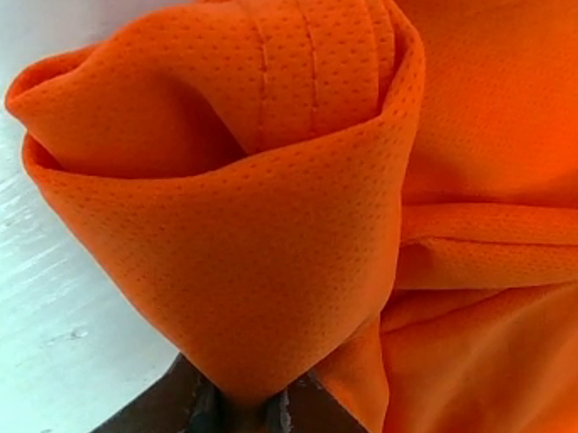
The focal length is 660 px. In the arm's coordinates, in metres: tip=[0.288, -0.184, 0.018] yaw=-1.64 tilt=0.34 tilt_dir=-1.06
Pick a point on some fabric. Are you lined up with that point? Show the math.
Fabric: pixel (480, 163)
Spot straight below the gripper: (245, 311)
Offset right in the image ≈ 0.050 m
Offset up in the image ≈ 0.038 m
Image right, in the arm's axes = (cos(yaw), sin(yaw)) = (cos(-1.64), sin(-1.64)) = (-0.069, -0.998)
Image up, in the arm's axes = (-sin(yaw), cos(yaw)) = (0.998, -0.069)
Move = offset right × image right + offset up × image up = 0.050 × (-0.069, -0.998) + 0.038 × (0.998, -0.069) = (0.034, -0.053) m
Target = tip + move = (0.288, -0.184) + (0.034, -0.053) = (0.322, -0.237) m
Distance to move = √(0.034² + (-0.053)²) = 0.063 m
Lined up (within 0.02 m)? 0.063 ≥ 0.02, so no
